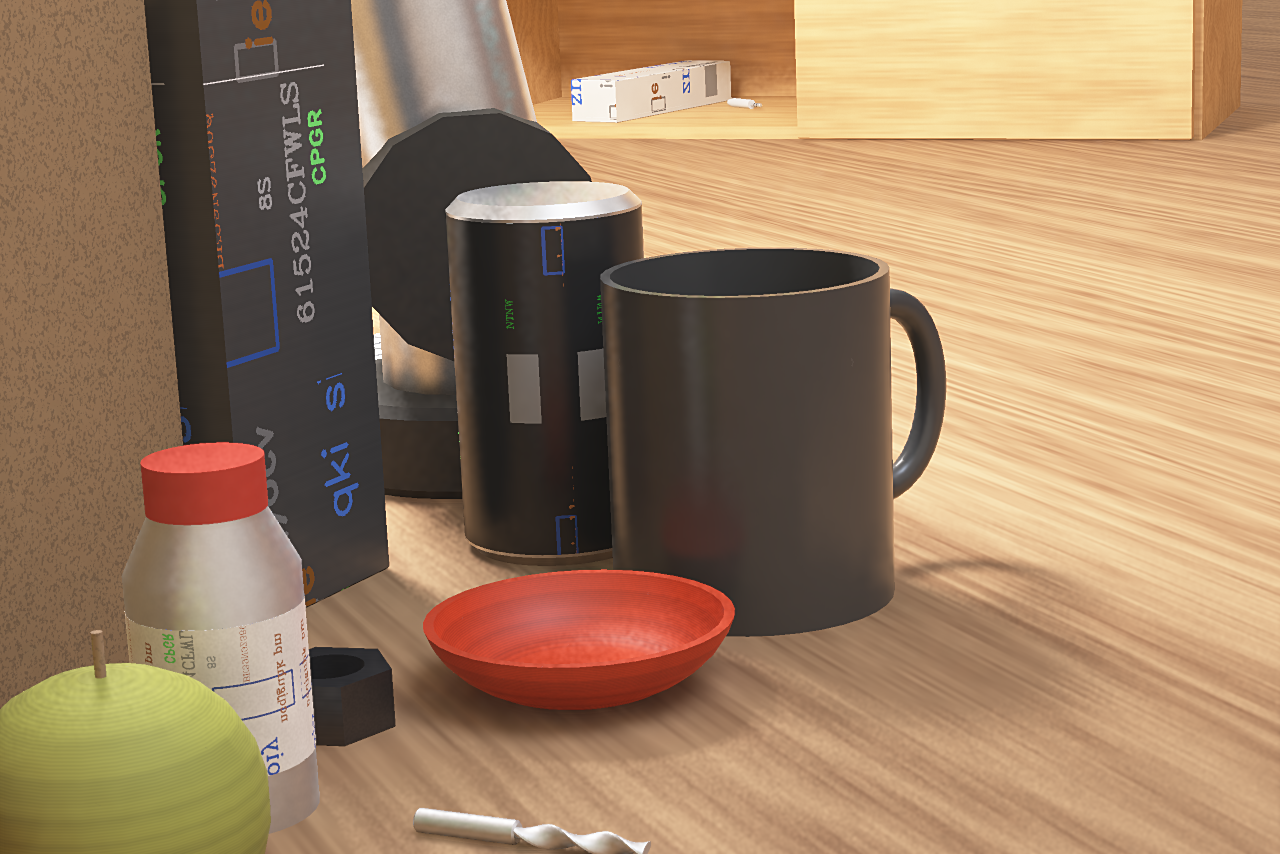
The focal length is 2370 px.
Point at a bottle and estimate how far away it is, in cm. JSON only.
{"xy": [227, 605], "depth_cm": 56.9}
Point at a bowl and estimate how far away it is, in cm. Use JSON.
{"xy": [579, 634], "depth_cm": 70.8}
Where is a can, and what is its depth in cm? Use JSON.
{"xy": [535, 363], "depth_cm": 77.8}
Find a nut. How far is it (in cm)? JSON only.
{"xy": [350, 694], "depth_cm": 64.1}
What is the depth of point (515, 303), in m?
0.775
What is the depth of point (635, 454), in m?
0.723
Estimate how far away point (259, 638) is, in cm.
57.5
